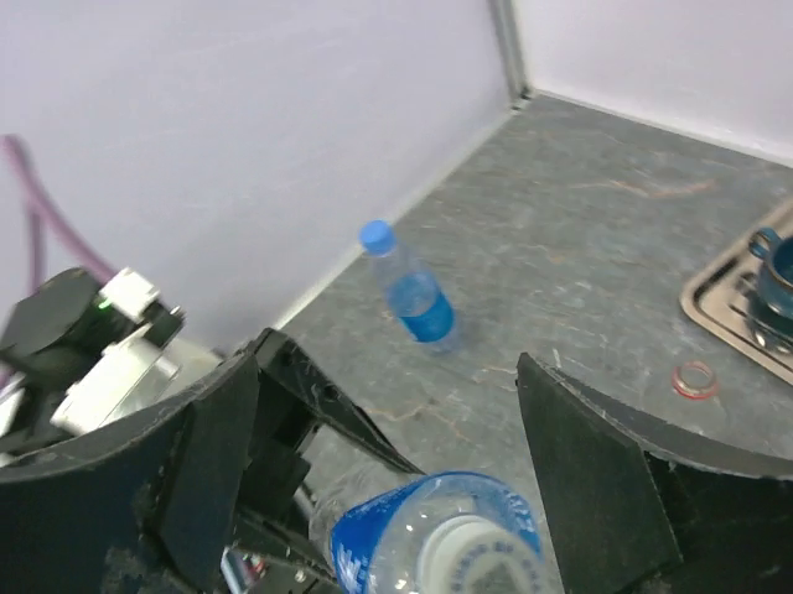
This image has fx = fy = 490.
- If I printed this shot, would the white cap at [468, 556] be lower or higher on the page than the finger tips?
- lower
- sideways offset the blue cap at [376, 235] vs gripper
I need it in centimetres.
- left: 1.4cm
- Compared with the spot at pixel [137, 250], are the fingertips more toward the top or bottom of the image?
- bottom
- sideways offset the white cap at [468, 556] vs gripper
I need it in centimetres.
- right: 2.3cm
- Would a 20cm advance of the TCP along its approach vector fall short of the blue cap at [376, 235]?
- yes
